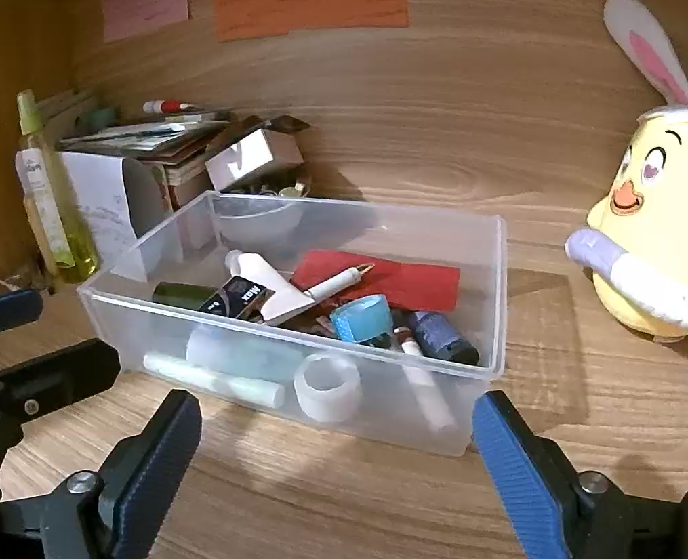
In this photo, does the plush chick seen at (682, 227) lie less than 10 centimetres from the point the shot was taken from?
no

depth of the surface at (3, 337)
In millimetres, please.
~320 millimetres

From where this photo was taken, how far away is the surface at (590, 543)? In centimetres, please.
~5 centimetres

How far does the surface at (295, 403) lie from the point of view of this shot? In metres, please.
~0.23 metres

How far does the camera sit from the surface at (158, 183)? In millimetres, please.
~375 millimetres

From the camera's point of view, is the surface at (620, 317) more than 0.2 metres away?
yes

